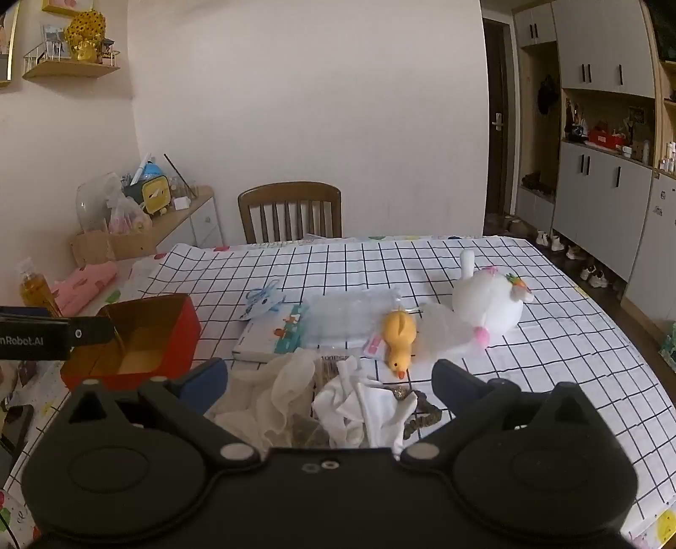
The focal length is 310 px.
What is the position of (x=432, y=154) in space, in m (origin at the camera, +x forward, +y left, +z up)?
(1.243, -0.435, 0.587)

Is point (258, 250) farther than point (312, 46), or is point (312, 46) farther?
point (312, 46)

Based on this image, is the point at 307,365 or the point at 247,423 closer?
the point at 247,423

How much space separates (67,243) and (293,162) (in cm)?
94.4

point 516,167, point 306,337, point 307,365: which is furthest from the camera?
point 516,167

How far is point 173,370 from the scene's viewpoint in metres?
0.34

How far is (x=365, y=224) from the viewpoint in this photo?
1402mm

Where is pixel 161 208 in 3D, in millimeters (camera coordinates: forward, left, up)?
(1056, 659, 307)

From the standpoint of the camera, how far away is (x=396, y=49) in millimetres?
999

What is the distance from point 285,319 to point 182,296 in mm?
170

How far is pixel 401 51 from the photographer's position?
100.3 cm

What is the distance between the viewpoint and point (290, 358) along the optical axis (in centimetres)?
34.5

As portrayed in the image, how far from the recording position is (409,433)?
0.914ft

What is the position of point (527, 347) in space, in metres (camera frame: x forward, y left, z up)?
(0.372, -0.270, -0.083)

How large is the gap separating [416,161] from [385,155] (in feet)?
0.46

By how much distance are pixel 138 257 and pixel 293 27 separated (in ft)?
3.48

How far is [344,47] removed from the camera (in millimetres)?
996

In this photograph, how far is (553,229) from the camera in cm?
225.3

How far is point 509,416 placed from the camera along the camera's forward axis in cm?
7.4

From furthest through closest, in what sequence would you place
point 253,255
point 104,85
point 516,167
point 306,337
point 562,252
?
point 516,167, point 562,252, point 104,85, point 253,255, point 306,337

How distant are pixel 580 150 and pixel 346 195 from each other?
192.0 centimetres

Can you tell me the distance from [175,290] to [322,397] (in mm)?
430

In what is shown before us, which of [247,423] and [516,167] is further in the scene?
[516,167]
